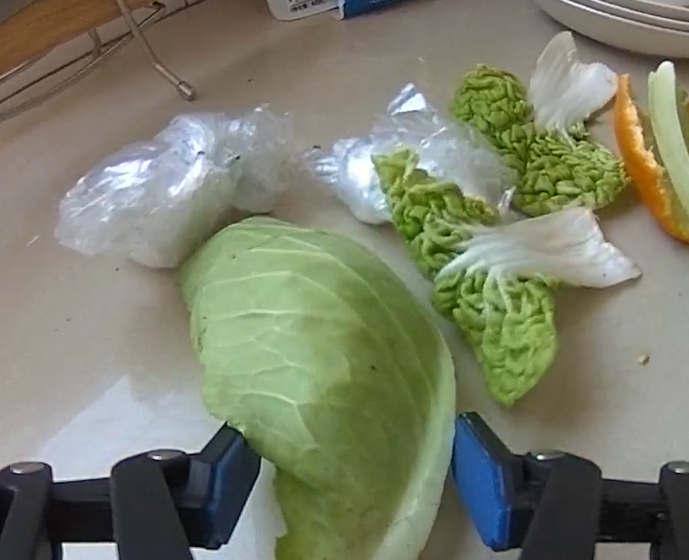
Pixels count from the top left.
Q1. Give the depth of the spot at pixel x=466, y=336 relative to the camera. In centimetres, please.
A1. ~18.7 centimetres

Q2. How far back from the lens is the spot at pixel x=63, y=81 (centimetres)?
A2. ~35.9 centimetres

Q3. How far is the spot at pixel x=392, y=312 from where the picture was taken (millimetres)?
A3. ~159 millimetres

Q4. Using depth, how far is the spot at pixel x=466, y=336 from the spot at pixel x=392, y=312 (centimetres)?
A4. ~3.8 centimetres

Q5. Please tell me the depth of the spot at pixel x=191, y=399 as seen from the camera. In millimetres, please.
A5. ~192 millimetres

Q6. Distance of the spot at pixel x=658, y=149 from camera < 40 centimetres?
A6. yep

